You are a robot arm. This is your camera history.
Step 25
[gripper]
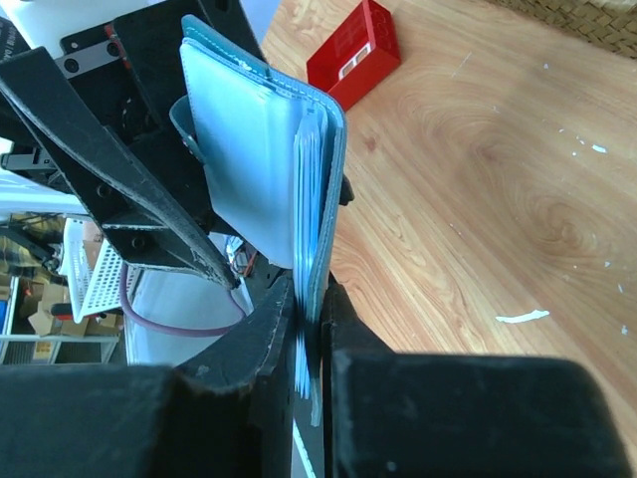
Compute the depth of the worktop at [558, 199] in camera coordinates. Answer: 9.8 inches
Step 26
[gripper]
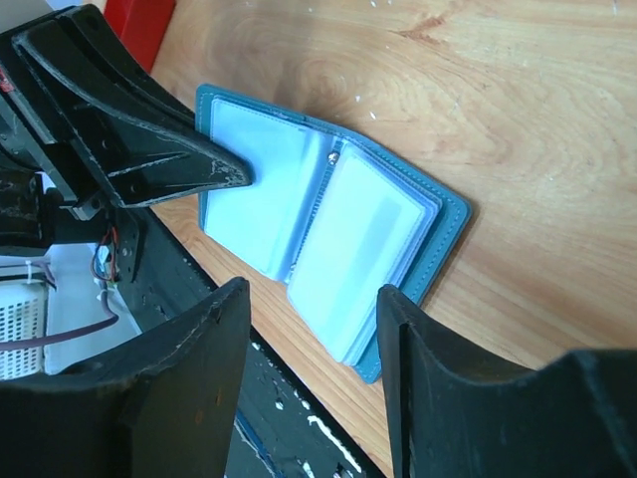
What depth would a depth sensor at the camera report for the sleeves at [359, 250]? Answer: 8.0 inches
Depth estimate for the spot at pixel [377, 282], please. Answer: 7.8 inches
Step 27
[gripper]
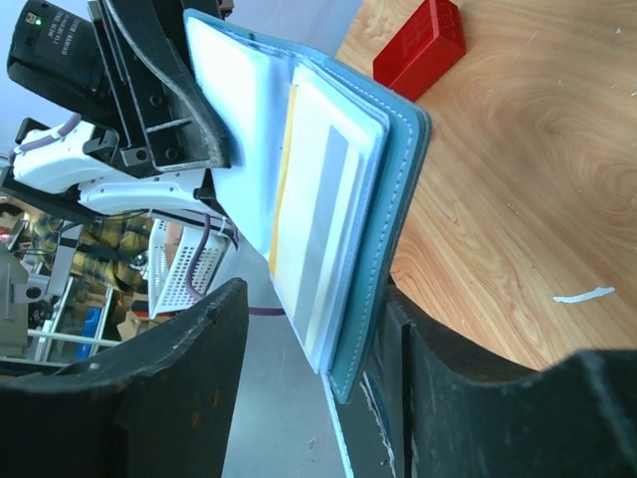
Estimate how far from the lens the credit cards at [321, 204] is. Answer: 5.2 inches
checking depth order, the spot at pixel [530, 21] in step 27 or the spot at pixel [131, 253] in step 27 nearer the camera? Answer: the spot at pixel [530, 21] in step 27
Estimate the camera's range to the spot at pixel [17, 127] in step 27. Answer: 27.3 inches
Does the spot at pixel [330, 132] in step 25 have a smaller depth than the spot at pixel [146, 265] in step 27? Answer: yes
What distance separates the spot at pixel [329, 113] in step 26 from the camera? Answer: 9.2 inches
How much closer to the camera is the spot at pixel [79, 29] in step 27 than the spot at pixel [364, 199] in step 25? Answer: 4.2 inches
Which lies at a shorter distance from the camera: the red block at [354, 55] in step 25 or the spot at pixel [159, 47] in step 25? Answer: the spot at pixel [159, 47] in step 25
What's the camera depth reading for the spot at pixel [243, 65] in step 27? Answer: 6.3 inches
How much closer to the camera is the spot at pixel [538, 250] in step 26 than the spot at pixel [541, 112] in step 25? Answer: 4.5 inches
